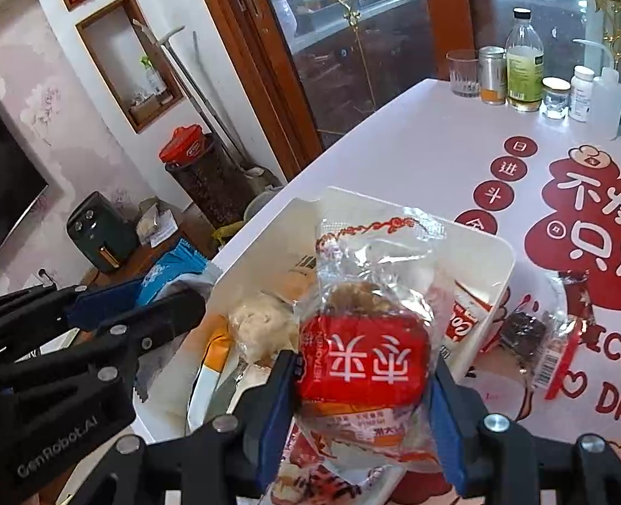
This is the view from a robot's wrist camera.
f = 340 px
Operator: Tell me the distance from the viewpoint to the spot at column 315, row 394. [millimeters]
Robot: 96 mm
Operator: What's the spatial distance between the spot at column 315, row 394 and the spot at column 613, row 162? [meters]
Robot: 0.570 m
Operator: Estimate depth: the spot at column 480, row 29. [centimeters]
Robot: 52.6 cm
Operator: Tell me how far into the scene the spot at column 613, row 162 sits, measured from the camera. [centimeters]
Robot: 35.8 cm
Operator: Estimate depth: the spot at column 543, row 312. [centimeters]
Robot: 28.1 cm
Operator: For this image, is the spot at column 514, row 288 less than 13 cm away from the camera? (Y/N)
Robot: N
